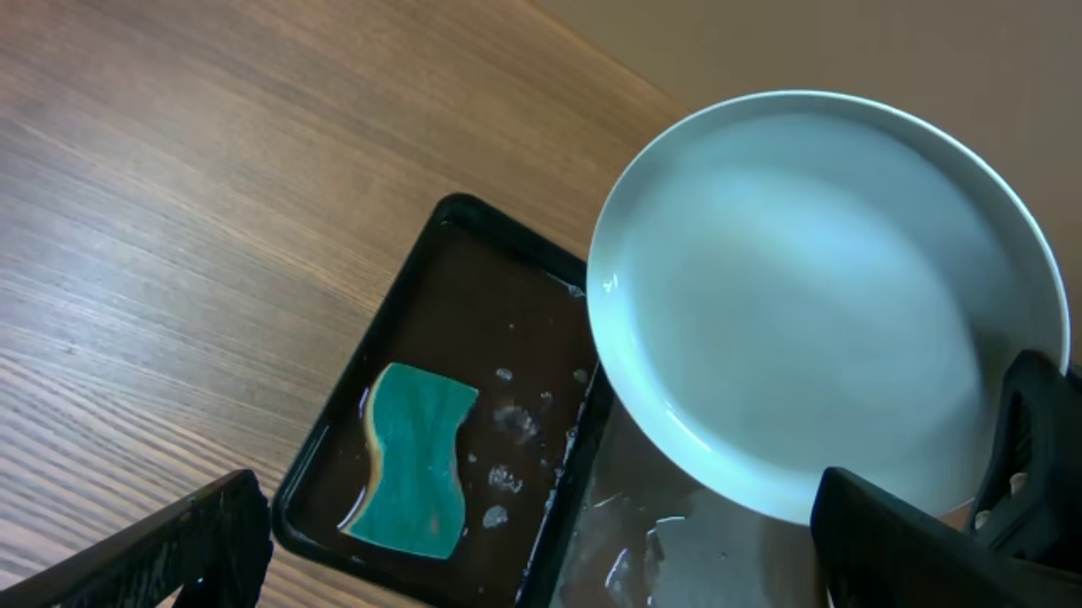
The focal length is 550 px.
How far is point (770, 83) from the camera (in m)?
0.557
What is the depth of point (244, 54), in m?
0.421
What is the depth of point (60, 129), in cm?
35.4
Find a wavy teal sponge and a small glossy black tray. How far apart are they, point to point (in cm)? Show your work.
Wavy teal sponge: at (416, 456), depth ≈ 36.1 cm
Small glossy black tray: at (376, 345), depth ≈ 39.2 cm
Offset in the image plane ≈ 8.0 cm
Depth offset = 39.2 - 36.1 = 3.1 cm
Distance = sqrt(offset in the image plane^2 + depth offset^2) = sqrt(8.0^2 + 3.1^2) = 8.6 cm
